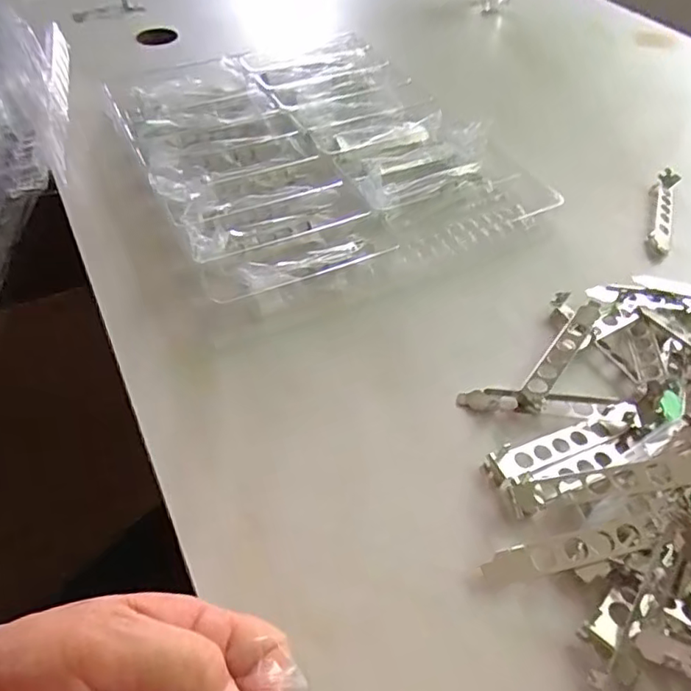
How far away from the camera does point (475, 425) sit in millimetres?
399

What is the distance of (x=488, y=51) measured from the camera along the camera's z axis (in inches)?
34.39

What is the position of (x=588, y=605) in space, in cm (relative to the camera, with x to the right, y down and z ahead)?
(13.4, 14.3, 31.5)

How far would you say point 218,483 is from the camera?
0.371 m

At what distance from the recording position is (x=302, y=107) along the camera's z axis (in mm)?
609

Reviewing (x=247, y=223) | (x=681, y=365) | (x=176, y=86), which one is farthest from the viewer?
(x=176, y=86)

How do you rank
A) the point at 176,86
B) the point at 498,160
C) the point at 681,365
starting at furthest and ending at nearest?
1. the point at 176,86
2. the point at 498,160
3. the point at 681,365

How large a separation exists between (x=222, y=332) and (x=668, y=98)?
63.9 centimetres

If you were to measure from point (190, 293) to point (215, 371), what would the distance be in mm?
86

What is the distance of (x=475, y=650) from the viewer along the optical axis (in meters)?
0.306

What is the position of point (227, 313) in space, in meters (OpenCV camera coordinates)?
(-0.093, -0.025, 0.445)

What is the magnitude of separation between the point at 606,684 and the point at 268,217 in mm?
408

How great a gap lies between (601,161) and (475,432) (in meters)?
0.399

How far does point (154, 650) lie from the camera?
207 mm

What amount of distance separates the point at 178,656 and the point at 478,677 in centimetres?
16.9

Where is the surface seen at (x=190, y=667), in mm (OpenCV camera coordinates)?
(-57, 118, 209)

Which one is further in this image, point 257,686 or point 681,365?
point 681,365

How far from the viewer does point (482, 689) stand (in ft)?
0.968

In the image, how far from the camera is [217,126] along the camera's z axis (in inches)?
23.78

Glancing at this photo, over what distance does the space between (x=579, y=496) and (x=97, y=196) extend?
54.9 centimetres

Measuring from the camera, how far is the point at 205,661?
0.693ft

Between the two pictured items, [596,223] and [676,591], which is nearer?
[676,591]
